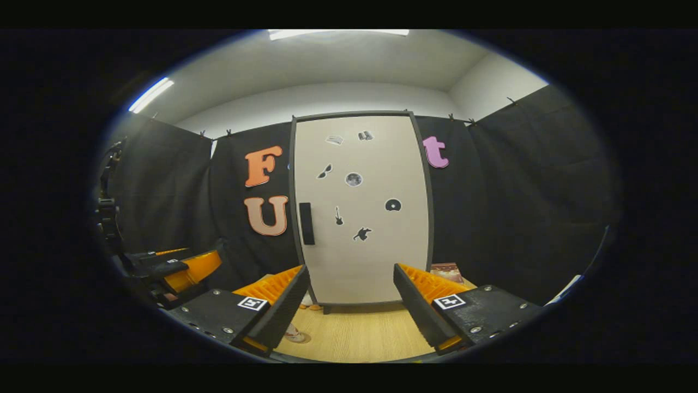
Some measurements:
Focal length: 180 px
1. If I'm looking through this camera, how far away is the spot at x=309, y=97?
57.6 inches.
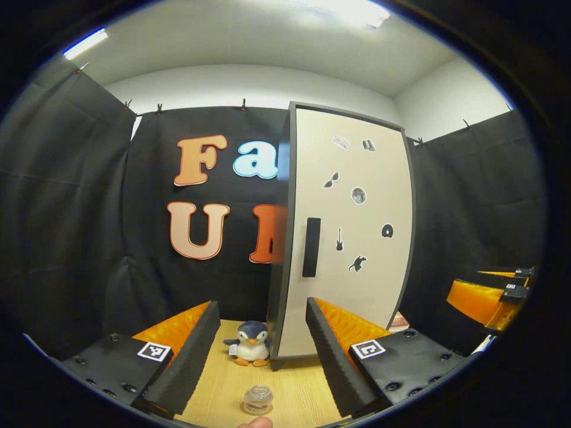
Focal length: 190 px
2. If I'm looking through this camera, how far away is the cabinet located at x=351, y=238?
17.4 inches.
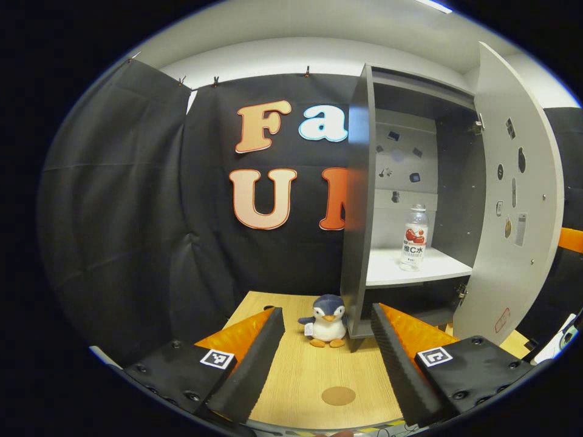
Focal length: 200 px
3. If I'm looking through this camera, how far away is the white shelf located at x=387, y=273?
16.8 inches.
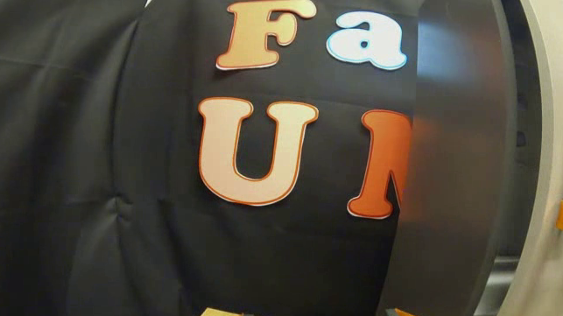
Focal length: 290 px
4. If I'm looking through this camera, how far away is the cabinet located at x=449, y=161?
13.3 inches.
